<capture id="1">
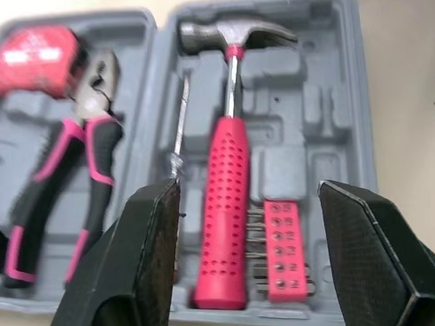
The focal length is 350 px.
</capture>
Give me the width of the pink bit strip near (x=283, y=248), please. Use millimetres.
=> ~17 millimetres
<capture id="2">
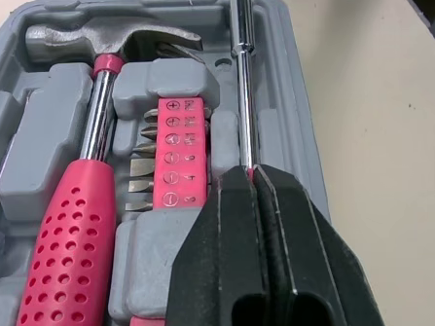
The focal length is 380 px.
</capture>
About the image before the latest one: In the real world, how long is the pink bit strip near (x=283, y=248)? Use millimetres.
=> ~47 millimetres
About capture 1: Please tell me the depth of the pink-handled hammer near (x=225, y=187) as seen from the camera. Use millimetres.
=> ~173 millimetres
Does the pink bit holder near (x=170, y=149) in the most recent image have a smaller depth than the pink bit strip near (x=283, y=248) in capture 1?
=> yes
